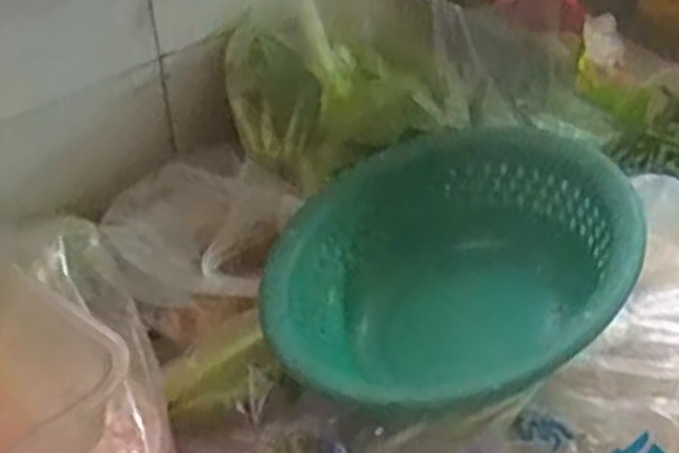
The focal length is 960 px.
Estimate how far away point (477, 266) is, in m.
0.562
